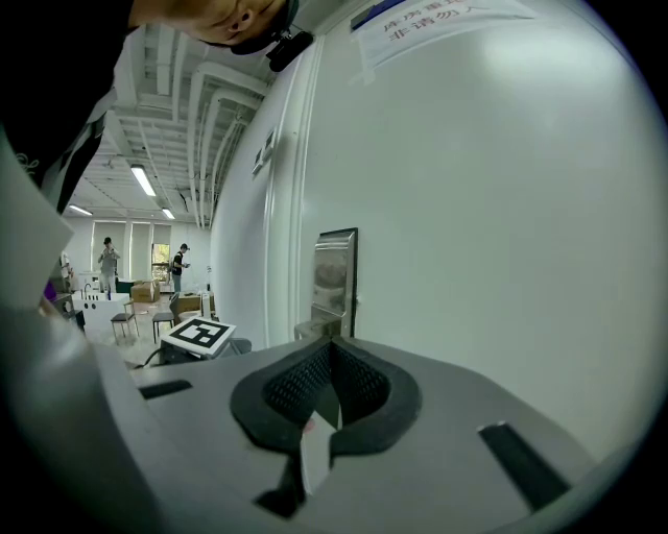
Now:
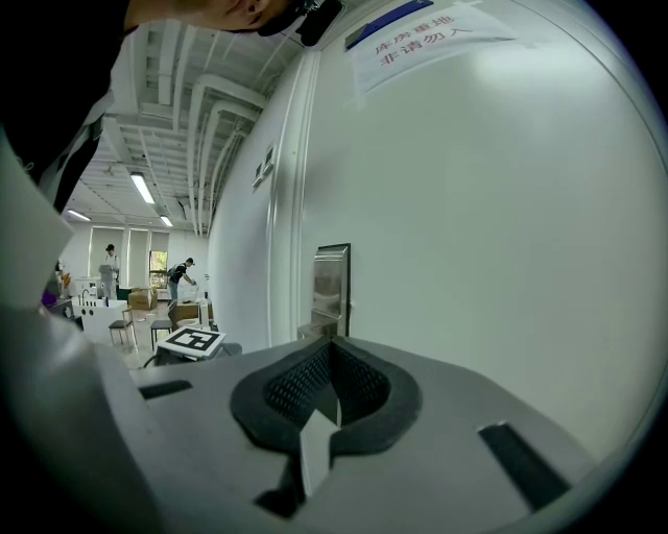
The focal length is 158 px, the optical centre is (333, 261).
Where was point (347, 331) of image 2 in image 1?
[351, 329]
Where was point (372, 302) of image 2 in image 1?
[383, 298]
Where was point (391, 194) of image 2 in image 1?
[408, 169]
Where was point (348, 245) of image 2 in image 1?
[355, 230]
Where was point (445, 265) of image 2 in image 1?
[476, 254]
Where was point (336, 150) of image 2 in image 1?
[341, 126]
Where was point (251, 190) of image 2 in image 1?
[250, 177]
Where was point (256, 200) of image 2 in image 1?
[255, 188]
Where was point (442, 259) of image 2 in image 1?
[472, 246]
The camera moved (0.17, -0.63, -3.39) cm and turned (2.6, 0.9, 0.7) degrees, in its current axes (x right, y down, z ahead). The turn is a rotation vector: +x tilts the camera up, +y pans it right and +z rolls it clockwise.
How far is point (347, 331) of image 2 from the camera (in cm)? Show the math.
Match in image 1: (351, 329)
Lens distortion: small
Without the rotation = (351, 329) rotated by (-2.6, -0.9, -0.7) degrees = (350, 337)
Disparity in y = 337 − 331 = 6 px, too small to triangulate
Depth by eye ≈ 21.4 cm
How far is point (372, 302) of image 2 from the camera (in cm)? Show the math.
Match in image 1: (383, 298)
Lens distortion: small
Without the rotation = (383, 298) rotated by (-2.6, -0.9, -0.7) degrees = (381, 305)
Disparity in x = 381 − 372 = 9 px, too small to triangulate
Depth by eye ≈ 19.1 cm
